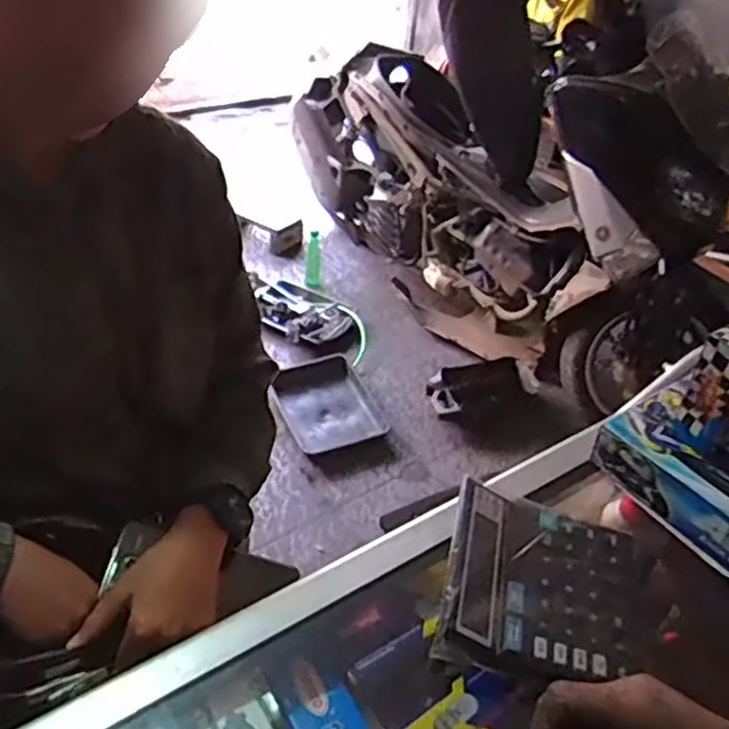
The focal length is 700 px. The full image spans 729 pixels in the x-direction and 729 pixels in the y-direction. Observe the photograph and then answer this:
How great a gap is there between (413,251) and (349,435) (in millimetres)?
670

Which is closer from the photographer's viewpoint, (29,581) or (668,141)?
(29,581)

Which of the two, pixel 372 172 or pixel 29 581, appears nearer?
pixel 29 581

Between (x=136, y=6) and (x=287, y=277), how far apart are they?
6.837ft

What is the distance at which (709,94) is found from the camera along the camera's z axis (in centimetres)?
157.5

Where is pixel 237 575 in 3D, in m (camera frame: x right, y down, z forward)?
(-0.113, 0.188, 0.624)

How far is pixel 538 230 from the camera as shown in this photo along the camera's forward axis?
1.96 metres

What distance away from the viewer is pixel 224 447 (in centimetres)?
65.4

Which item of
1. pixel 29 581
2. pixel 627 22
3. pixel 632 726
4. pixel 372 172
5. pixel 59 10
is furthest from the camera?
pixel 372 172

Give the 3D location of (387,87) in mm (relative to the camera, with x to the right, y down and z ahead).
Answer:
(71, -859, 2170)

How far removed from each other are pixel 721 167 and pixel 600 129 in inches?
11.48

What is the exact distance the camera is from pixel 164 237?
2.001 ft

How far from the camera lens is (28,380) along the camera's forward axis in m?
0.54

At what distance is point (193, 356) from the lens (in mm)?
646

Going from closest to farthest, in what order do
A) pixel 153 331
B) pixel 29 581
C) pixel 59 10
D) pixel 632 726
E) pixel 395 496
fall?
pixel 632 726, pixel 59 10, pixel 29 581, pixel 153 331, pixel 395 496

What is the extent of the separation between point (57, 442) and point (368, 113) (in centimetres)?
188.7

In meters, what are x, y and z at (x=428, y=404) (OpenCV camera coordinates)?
(0.182, 0.113, 1.979)

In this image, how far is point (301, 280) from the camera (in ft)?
8.11

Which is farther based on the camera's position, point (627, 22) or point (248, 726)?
point (627, 22)

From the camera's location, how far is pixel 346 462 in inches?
73.95

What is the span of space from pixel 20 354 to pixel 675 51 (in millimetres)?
1543

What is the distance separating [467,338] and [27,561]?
178.4 cm

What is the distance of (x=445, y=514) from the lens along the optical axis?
53.0 centimetres
